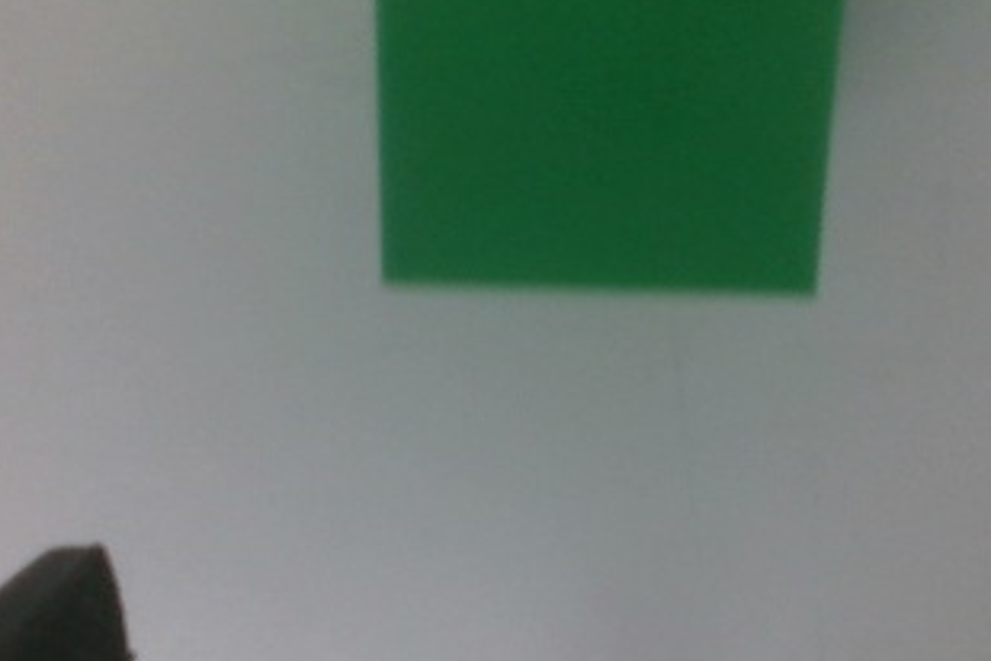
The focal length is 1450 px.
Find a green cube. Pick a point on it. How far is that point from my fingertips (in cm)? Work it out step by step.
Where the fingertips would meet: at (597, 632), depth: about 11.9 cm
Green cube: at (610, 46), depth: about 14.8 cm
Ahead = object depth - fingertip depth = 14.8 - 11.9 = 2.9 cm
Right of the fingertips: about 0.2 cm
Down from the fingertips: about -5.3 cm
Straight-line distance = sqrt(ahead^2 + right^2 + down^2) = sqrt(2.9^2 + 0.2^2 + (-5.3)^2) = 6.0 cm
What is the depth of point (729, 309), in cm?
21.7
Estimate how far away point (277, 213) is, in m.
0.214
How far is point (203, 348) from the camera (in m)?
0.221
